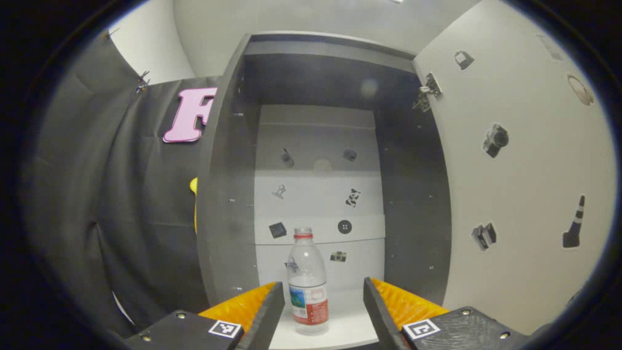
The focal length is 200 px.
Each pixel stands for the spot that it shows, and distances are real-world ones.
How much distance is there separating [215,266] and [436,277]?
1.224ft

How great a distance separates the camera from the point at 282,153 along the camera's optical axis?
548mm

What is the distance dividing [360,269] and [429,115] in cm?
47.4

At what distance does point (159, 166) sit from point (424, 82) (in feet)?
3.02

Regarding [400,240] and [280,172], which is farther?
[280,172]

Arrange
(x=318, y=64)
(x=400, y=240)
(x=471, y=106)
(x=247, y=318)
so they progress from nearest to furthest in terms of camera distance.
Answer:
(x=247, y=318)
(x=471, y=106)
(x=318, y=64)
(x=400, y=240)

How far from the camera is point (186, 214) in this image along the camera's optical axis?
0.59 metres

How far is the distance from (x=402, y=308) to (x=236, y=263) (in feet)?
0.91

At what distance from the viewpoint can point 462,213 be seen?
233mm

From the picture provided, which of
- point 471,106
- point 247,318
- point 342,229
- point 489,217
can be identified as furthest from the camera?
point 342,229

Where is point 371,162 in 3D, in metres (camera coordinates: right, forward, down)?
(0.179, 0.566, -0.044)

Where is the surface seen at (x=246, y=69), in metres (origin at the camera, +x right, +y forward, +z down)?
(-0.134, 0.330, -0.242)

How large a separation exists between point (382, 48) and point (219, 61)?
2.34 metres

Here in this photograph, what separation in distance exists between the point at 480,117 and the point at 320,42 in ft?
1.12

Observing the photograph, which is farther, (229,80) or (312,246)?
(312,246)

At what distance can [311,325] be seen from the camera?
24.1 centimetres

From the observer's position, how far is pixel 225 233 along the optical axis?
247mm

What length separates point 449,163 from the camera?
27.0cm

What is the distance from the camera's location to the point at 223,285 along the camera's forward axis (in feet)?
0.65

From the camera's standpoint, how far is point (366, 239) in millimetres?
500

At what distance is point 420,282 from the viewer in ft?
1.02

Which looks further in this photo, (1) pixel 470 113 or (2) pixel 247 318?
(1) pixel 470 113

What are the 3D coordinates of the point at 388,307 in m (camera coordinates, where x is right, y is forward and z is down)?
(0.046, 0.087, 0.092)
